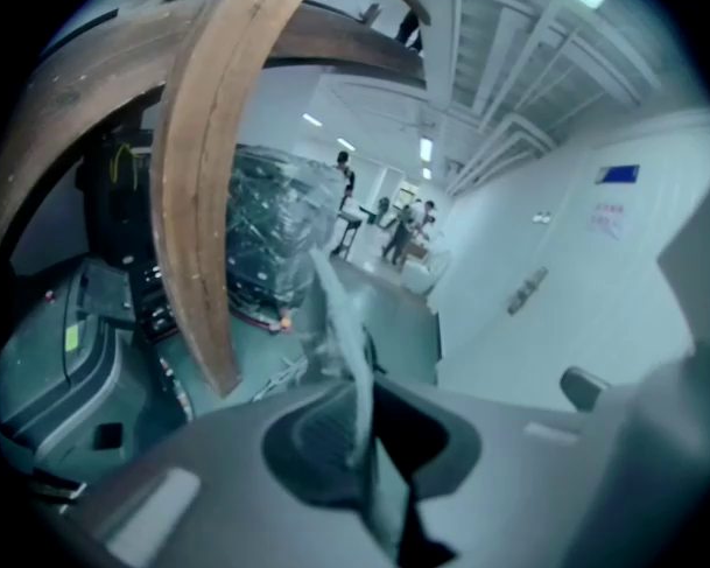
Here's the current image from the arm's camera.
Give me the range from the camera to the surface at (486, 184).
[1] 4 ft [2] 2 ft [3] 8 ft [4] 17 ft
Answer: 3
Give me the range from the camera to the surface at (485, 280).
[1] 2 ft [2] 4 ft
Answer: 2
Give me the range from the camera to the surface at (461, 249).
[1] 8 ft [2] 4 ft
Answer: 1
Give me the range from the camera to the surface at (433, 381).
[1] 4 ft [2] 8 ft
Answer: 1
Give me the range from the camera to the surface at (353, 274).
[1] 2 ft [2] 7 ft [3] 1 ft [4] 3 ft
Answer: 2
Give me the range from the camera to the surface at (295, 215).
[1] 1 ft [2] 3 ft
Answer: 2
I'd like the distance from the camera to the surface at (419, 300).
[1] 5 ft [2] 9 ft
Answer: 2
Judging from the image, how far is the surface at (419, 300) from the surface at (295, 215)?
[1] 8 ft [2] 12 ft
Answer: 1
